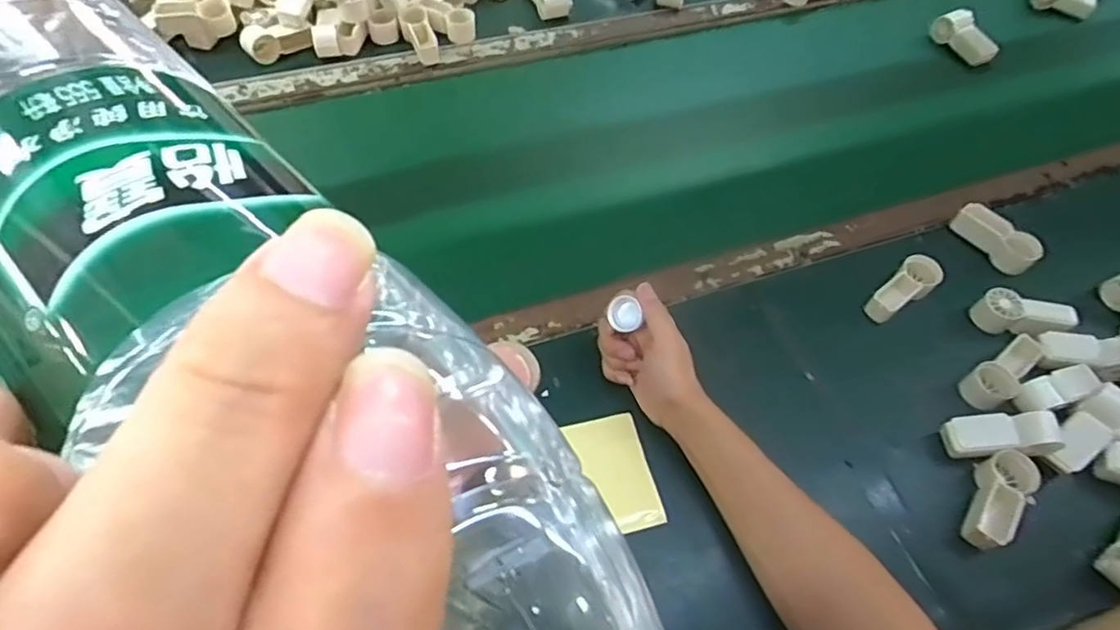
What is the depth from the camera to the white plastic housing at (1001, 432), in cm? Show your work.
Edges: (941, 438), (1061, 434)
Real size across the line of sight ~ 10.9 cm
Size in the image = sqrt((1061 - 941)**2 + (438 - 434)**2) = 120 px
Focal length ~ 650 px
Distance from the camera = focal length * real size / size in the image = 650 * 10.9 / 120 = 59.0 cm
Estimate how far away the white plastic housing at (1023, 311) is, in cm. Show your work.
Edges: (968, 310), (1076, 311)
Real size across the line of sight ~ 11.0 cm
Size in the image = sqrt((1076 - 968)**2 + (311 - 310)**2) = 108 px
Distance from the camera = focal length * real size / size in the image = 650 * 11.0 / 108 = 66.2 cm
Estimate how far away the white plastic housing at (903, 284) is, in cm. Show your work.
Edges: (869, 318), (934, 259)
Real size across the line of sight ~ 9.2 cm
Size in the image = sqrt((934 - 869)**2 + (318 - 259)**2) = 88 px
Distance from the camera = focal length * real size / size in the image = 650 * 9.2 / 88 = 68.0 cm
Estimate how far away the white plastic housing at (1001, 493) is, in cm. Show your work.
Edges: (1013, 449), (991, 548)
Real size across the line of sight ~ 8.9 cm
Size in the image = sqrt((1013 - 991)**2 + (548 - 449)**2) = 101 px
Distance from the camera = focal length * real size / size in the image = 650 * 8.9 / 101 = 57.3 cm
